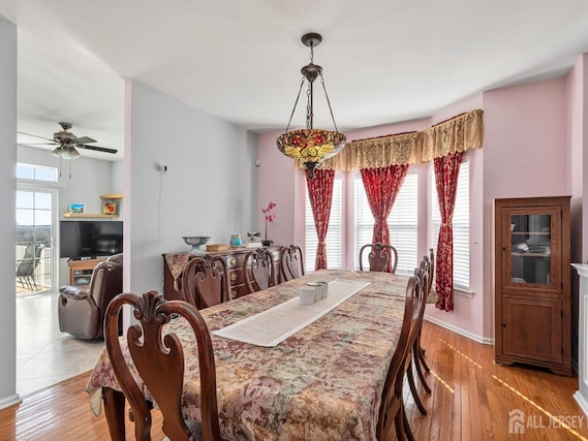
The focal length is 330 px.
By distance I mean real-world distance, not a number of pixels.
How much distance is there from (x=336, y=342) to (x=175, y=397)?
2.45ft

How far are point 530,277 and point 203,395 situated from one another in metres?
3.27

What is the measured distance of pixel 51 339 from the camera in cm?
366

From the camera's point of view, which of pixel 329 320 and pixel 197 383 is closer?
pixel 197 383

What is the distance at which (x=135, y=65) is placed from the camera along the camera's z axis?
3.00 m

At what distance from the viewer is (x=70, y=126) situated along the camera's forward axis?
4.85m

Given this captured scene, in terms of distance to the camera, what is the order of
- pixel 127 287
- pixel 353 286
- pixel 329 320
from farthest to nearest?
1. pixel 127 287
2. pixel 353 286
3. pixel 329 320

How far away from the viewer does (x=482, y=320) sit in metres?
3.71

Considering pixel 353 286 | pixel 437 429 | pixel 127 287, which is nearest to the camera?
pixel 437 429

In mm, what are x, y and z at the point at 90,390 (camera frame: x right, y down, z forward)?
(-848, 710, 1338)

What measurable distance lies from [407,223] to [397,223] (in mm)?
141

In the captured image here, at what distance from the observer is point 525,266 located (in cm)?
310

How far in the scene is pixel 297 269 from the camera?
3.54 metres

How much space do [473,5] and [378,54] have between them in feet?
2.56

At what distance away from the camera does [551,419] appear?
226cm

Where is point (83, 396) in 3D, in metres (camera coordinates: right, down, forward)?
(-1.62, 1.35, 2.47)

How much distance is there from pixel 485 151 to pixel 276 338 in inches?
130

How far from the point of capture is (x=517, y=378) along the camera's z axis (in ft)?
9.44

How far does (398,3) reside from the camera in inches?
85.3

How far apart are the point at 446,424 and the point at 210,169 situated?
374 cm

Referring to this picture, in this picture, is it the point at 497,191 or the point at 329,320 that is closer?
the point at 329,320

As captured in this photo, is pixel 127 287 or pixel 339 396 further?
pixel 127 287

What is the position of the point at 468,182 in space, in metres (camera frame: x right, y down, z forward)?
(2.06, -0.45, 3.90)
